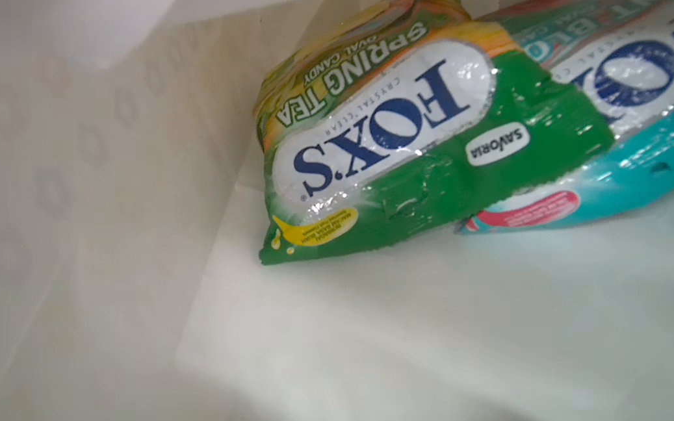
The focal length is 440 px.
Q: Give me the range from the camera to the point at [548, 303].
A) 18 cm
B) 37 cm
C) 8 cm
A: A)
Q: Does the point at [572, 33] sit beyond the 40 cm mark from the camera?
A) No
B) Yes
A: A)
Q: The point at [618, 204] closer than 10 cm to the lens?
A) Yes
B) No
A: B)
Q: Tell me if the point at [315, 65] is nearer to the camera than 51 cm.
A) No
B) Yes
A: B)
